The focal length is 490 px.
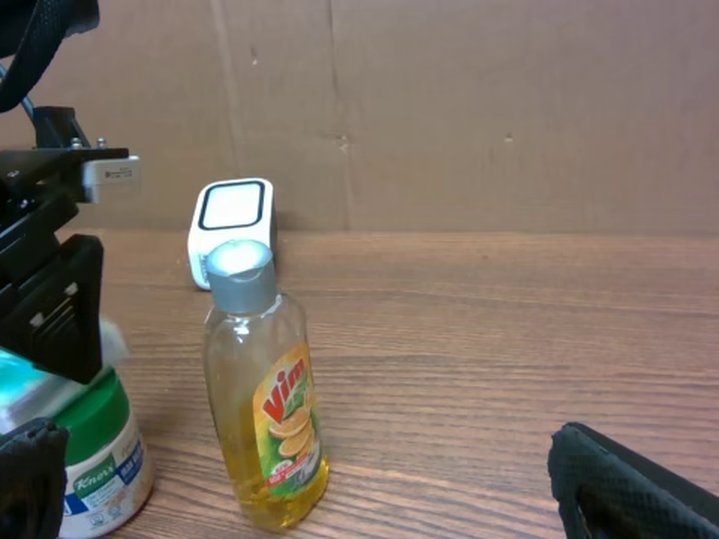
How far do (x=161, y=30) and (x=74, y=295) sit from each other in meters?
0.486

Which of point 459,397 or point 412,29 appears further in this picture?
point 412,29

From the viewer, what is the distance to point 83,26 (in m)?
0.192

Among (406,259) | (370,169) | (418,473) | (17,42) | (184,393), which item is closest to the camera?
(17,42)

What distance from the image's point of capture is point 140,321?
480mm

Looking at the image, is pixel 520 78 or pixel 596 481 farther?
pixel 520 78

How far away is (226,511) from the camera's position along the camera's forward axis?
282mm

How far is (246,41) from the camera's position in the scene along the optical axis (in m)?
0.563

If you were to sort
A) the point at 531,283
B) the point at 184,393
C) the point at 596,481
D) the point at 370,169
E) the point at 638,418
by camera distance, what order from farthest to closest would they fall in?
the point at 370,169 → the point at 531,283 → the point at 184,393 → the point at 638,418 → the point at 596,481

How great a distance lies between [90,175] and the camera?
245 millimetres

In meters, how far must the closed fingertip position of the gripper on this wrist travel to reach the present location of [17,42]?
0.197

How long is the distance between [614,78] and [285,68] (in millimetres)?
353

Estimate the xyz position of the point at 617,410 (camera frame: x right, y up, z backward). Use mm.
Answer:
(172, -95, -339)

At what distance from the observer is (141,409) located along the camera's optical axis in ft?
1.193

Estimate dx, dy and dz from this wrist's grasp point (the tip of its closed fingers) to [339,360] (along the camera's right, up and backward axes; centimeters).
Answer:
(-0.9, -4.1, -31.0)

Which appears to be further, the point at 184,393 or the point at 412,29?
the point at 412,29

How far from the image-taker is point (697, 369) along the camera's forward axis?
371mm

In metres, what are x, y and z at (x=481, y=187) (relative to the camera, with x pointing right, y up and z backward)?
(0.143, 0.097, -0.589)

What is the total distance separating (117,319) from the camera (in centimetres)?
48.3

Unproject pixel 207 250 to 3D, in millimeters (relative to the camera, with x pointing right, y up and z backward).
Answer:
(-161, 20, -501)

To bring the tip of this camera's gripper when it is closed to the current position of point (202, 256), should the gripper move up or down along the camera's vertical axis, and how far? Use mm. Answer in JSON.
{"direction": "up", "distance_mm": 48}

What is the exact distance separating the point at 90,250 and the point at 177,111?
464 mm

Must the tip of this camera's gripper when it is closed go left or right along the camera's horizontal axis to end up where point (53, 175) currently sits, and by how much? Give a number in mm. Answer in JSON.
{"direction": "left", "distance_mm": 141}

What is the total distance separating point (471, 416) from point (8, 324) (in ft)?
0.917

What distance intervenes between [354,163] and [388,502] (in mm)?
419

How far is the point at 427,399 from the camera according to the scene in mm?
359

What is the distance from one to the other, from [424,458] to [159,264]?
42.9cm
